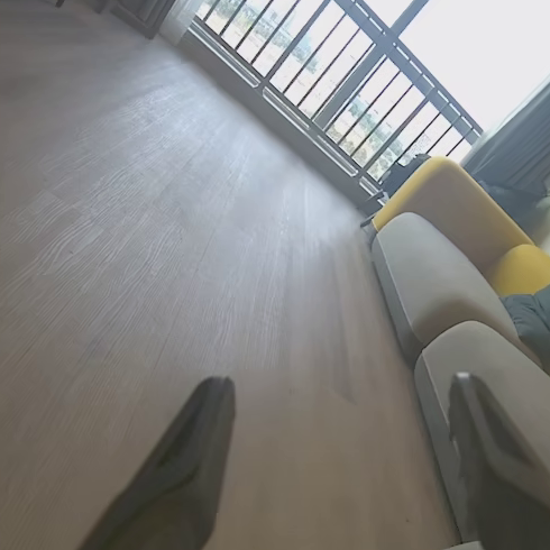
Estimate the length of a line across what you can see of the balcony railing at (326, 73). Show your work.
Actual span ≈ 73.7 cm
Endpoints: (288, 112), (379, 20)
Span in the image = √((379 − 288)² + (112 − 20)²) = 129 px
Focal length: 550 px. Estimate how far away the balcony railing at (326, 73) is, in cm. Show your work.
Distance from the camera = focal length × actual span / span in the image = 550 × 73.7 / 129 = 314.2 cm
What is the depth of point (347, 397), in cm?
143.3
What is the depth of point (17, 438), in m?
0.692
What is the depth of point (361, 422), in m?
1.389
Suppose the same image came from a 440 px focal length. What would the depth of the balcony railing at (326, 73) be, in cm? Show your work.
Distance from the camera = focal length × actual span / span in the image = 440 × 73.7 / 129 = 251.4 cm
